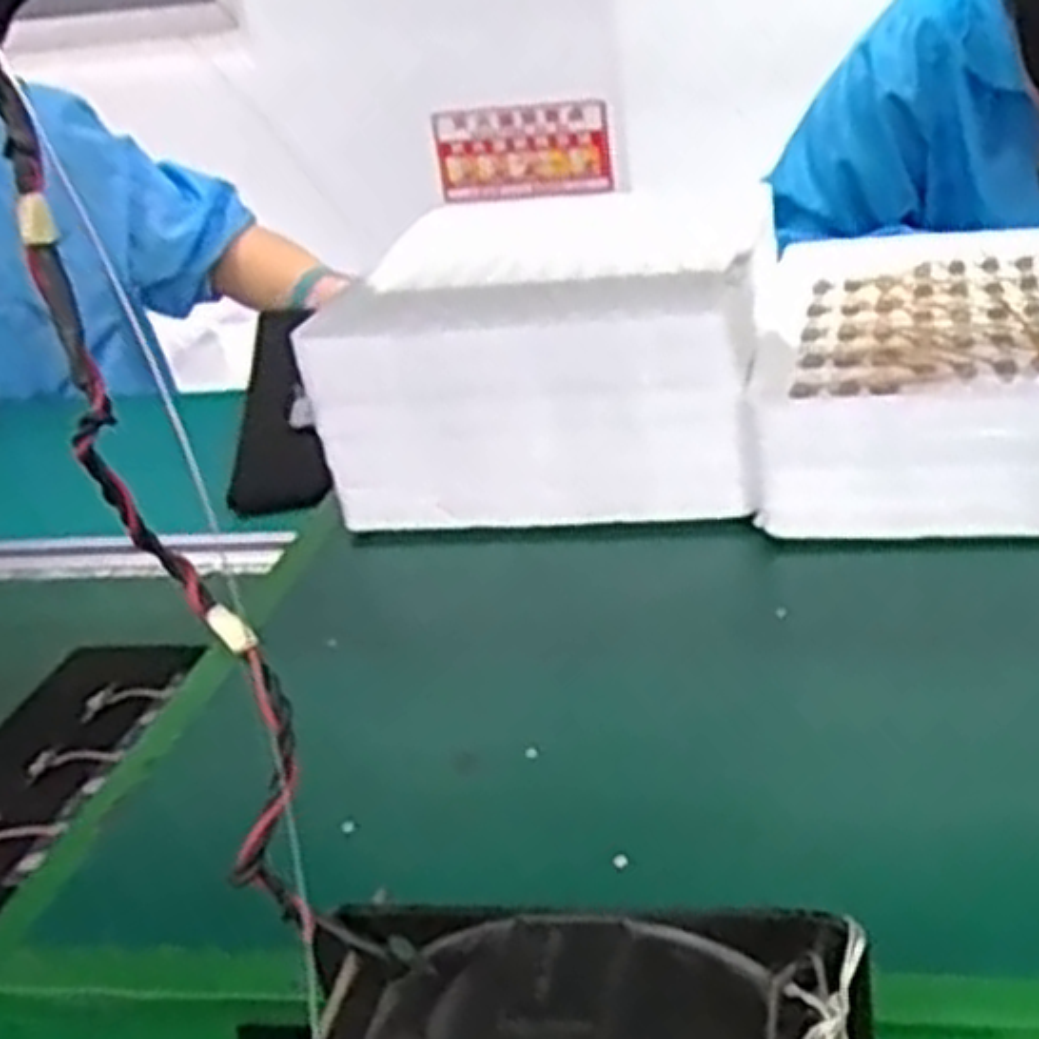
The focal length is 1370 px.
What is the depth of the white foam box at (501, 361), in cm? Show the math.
Endpoints: (293, 346), (755, 346)
Real span ≈ 24.8 cm
Apparent span = 755 − 293 = 462 px
Distance from the camera = focal length × real span / apparent span = 1370 × 24.8 / 462 = 73.5 cm
